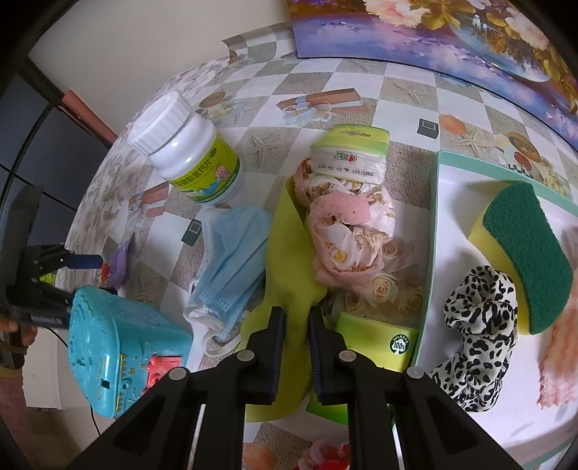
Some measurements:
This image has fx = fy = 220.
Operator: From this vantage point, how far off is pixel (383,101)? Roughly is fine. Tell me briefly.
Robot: Approximately 18 centimetres.
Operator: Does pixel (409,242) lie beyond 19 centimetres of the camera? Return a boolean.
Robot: False
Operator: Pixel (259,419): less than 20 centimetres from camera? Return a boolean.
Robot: True
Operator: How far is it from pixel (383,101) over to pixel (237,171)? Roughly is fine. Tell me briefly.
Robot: About 17 centimetres, straight-line.
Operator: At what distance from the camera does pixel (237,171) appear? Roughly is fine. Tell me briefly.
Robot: Somewhere near 18 centimetres.
